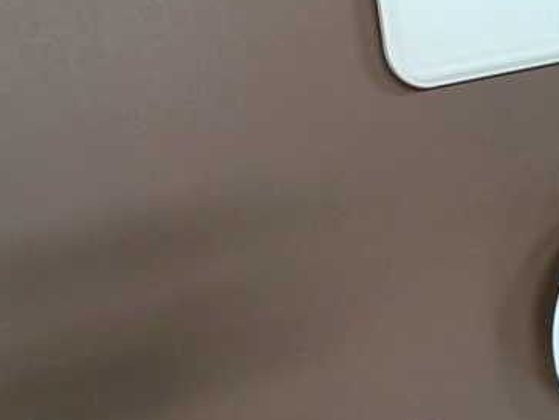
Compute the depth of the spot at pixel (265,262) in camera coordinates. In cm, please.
The z-distance from the camera to the spot at pixel (265,262) is 44.2 centimeters.
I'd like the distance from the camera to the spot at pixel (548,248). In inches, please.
The depth of the spot at pixel (548,248) is 20.5 inches.
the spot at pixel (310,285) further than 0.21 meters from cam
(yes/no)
Yes.
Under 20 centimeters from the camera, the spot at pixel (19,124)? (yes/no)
No.
